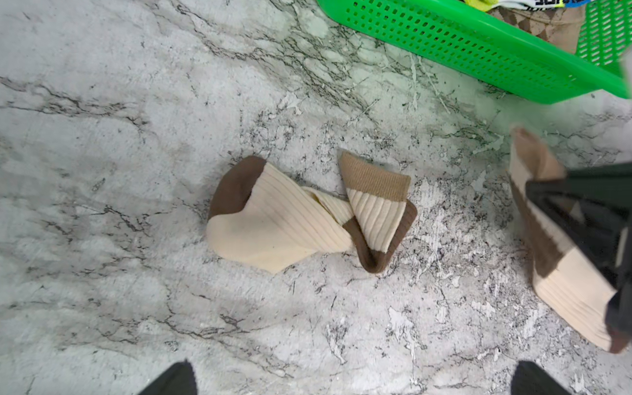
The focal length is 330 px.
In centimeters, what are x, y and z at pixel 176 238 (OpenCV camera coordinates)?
(-10.1, 2.8, 25.3)

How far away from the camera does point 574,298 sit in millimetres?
288

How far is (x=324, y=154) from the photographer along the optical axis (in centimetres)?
29.0

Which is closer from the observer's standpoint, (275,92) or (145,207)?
(145,207)

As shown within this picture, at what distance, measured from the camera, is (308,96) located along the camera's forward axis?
0.971ft

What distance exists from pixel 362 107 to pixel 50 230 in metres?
0.253

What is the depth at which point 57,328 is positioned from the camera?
9.01 inches

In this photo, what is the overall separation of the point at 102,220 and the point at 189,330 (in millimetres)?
94

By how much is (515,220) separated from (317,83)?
23.8 centimetres

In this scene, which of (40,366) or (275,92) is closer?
(40,366)

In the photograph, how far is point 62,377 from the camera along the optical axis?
0.738 ft

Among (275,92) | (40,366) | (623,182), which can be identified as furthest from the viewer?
(275,92)

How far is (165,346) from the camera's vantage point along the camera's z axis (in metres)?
0.239

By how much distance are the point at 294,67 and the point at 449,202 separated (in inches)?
7.42

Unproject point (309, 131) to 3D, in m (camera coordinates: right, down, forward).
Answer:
(-0.004, -0.054, 0.290)

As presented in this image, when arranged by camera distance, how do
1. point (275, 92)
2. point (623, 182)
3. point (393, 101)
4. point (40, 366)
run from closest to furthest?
point (623, 182) < point (40, 366) < point (275, 92) < point (393, 101)

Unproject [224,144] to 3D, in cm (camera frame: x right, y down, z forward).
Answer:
(-7.3, -4.0, 27.3)

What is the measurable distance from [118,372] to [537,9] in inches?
19.28

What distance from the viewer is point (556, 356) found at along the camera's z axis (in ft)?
0.991

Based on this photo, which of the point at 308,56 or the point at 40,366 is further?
the point at 308,56

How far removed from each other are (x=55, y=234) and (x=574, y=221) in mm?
339

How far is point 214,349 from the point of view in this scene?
0.245 meters

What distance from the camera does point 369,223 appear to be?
0.850 feet
